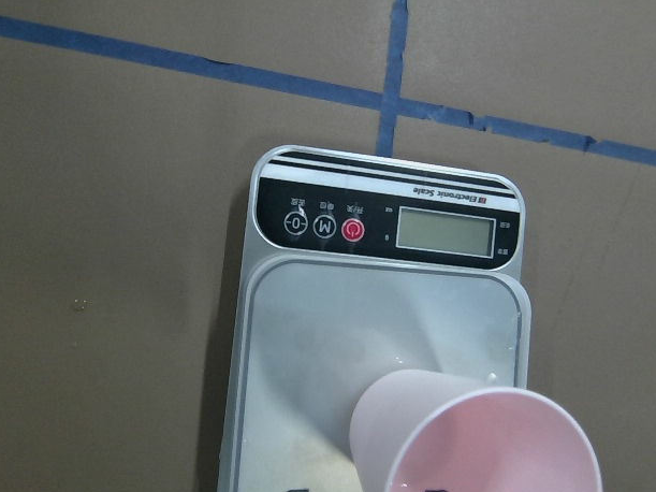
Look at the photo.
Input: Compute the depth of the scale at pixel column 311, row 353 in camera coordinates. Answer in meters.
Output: 0.237
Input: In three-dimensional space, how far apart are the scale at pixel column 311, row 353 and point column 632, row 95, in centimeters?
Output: 25.7
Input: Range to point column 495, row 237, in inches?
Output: 10.5
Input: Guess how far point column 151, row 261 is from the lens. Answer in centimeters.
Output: 25.4
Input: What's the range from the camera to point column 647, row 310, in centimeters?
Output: 30.9
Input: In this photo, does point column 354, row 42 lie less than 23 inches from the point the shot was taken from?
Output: yes
